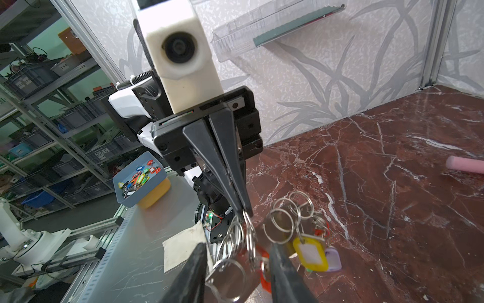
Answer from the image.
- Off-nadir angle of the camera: 56 degrees
